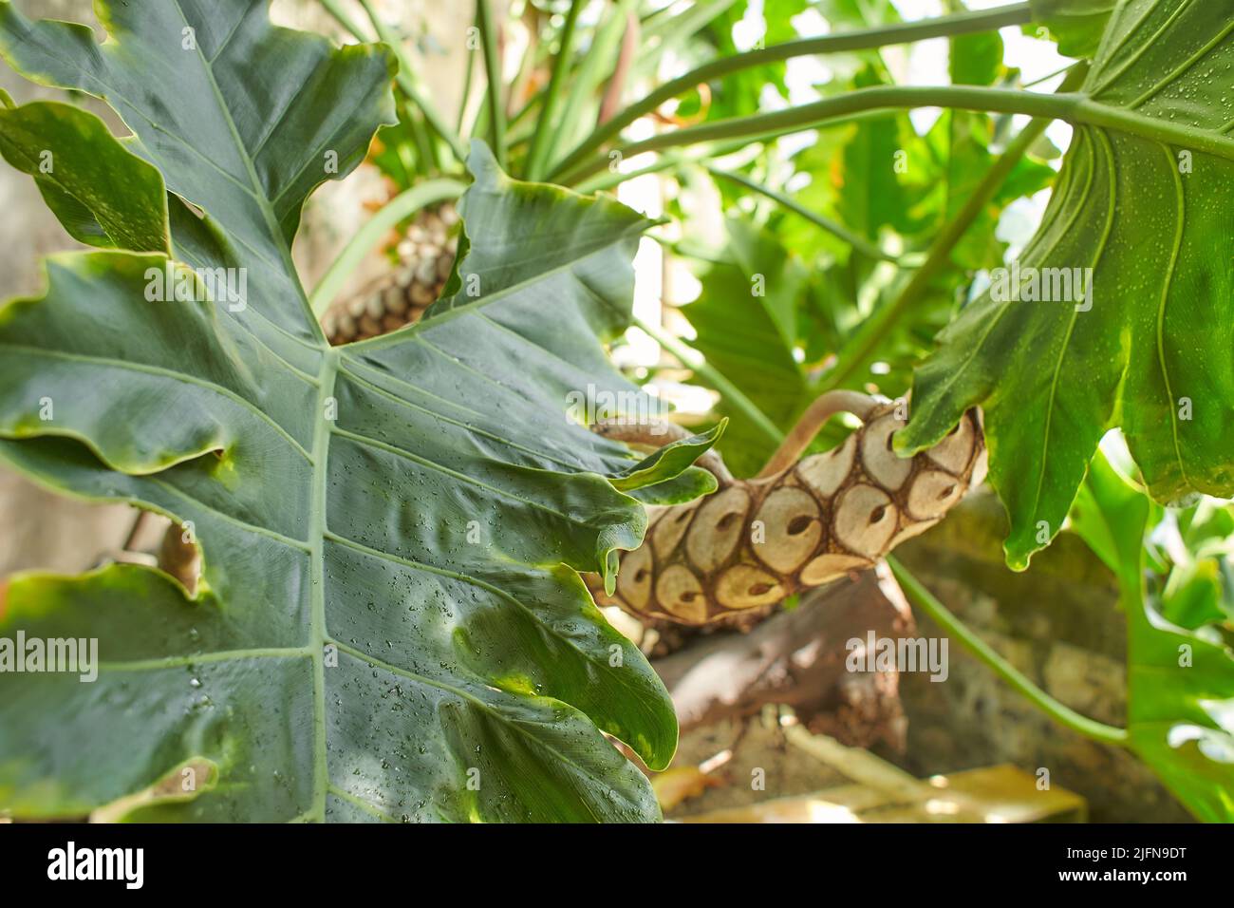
[request] What distance is the green stem @ [941, 249] from the camera at?
[reply] 105.5 centimeters
[request] What is the distance between the camera and the curved stem @ [1000, 664]?
[reply] 107.1 centimeters
[request] Pixel [1091, 416]: how much farther than pixel [166, 366]?
[reply] 23.3 centimeters
[request] Under 200 centimeters from the camera, pixel [524, 525]? (yes/no)
[reply] yes
[request] Please report the distance between the lens and pixel [1070, 468].
[reply] 82.1 centimeters
